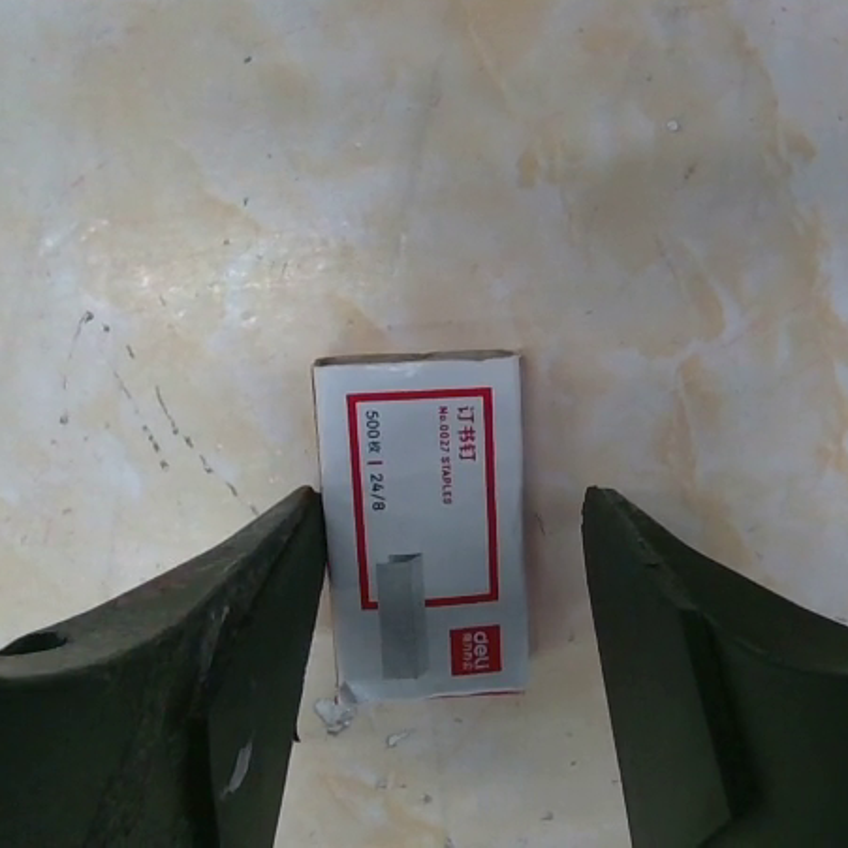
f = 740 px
Along its longest axis, the red-and-white staple box measures 68mm.
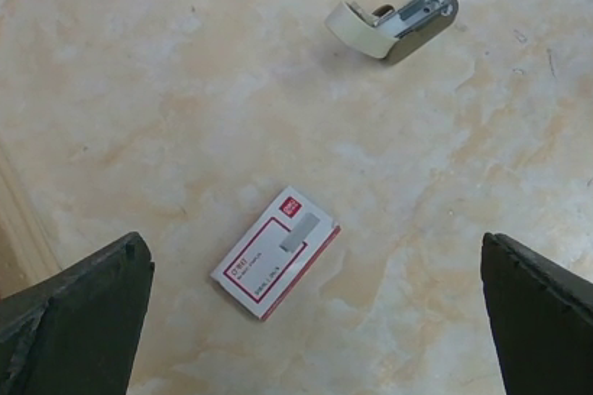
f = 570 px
Along its longest axis, the small red-and-white box measures 69mm.
